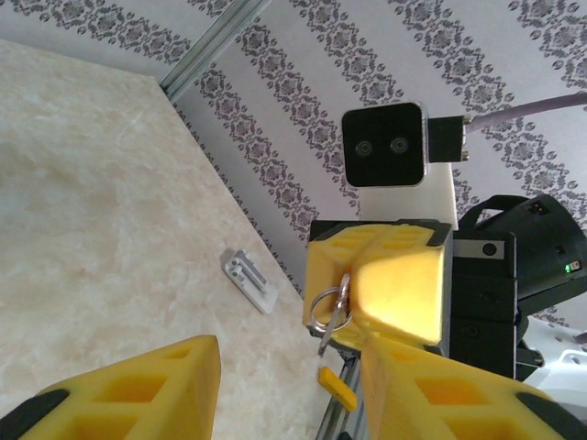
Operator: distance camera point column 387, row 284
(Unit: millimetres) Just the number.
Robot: 115
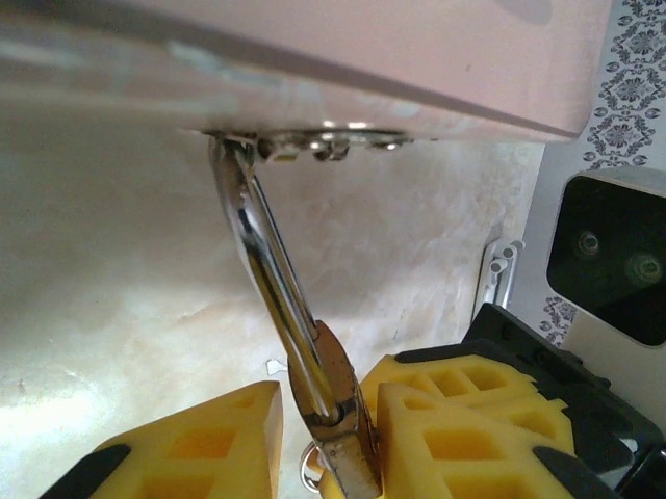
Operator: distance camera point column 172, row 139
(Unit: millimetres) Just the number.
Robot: 113
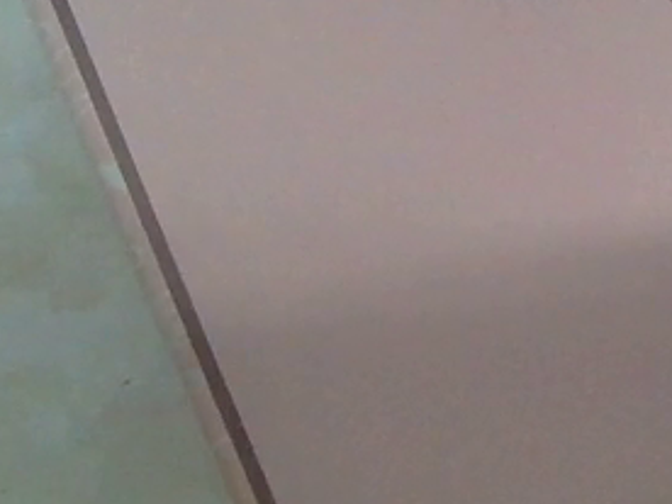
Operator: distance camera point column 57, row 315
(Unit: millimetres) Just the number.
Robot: 179
